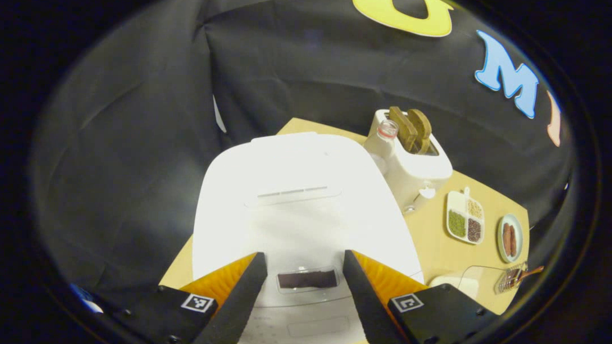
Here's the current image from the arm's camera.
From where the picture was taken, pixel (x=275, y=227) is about 177 mm away.
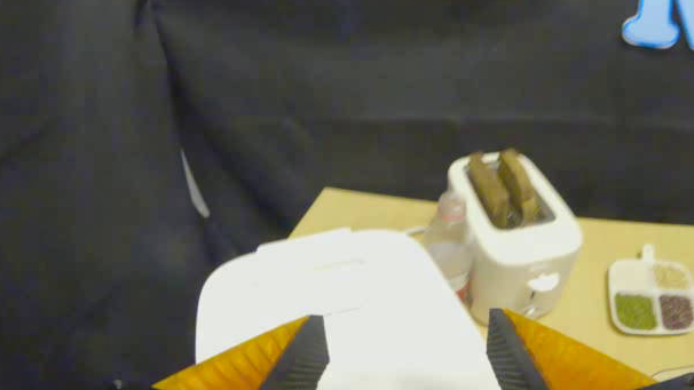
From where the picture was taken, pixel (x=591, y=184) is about 638 mm away.
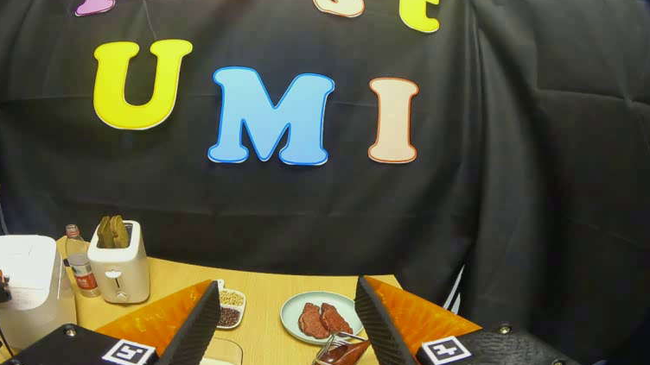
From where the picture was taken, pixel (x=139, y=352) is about 58 mm away.
